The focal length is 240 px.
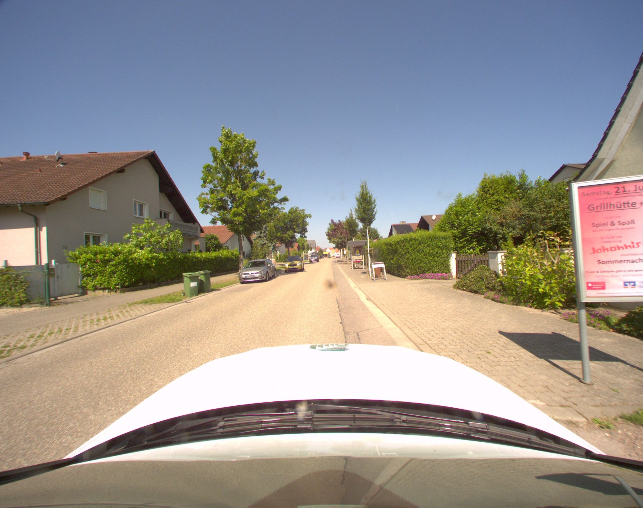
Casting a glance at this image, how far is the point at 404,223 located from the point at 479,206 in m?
54.2

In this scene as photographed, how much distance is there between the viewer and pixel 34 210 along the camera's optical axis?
12.0 m

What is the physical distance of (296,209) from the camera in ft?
131

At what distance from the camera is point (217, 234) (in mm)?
34309

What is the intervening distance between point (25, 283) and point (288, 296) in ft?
33.1

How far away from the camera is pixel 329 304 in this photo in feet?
24.5

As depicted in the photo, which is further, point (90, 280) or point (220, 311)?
point (90, 280)

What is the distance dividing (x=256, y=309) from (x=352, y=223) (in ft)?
62.6

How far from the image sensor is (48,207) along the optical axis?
1213 cm

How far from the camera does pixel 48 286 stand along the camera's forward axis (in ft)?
30.0

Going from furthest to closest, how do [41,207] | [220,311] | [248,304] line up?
[41,207]
[248,304]
[220,311]

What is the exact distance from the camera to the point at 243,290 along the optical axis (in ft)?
38.6

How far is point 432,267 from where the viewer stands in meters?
12.7

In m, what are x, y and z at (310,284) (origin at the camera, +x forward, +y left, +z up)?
(12.50, 0.81, -1.64)

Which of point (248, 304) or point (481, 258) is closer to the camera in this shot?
point (248, 304)

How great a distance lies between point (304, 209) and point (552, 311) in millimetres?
37736

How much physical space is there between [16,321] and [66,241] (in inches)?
321

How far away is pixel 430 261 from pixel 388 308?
737cm

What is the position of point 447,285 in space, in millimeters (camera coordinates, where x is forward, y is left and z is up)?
(9709, -4898, -1312)

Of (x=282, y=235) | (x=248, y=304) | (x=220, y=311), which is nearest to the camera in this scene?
(x=220, y=311)

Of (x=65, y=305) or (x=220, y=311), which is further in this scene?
(x=65, y=305)

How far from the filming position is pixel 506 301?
6.18 metres

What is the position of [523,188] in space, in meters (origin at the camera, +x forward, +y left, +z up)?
(13.94, -11.42, 3.68)
